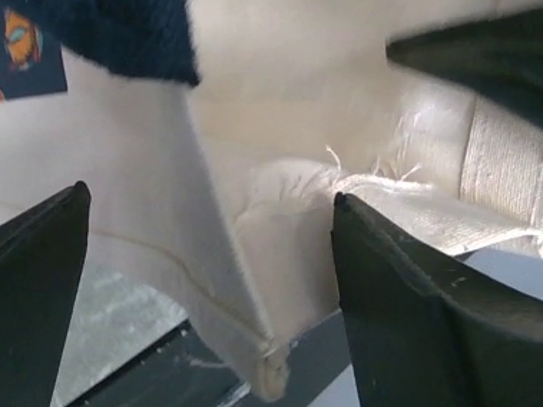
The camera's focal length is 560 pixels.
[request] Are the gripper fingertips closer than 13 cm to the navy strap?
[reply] yes
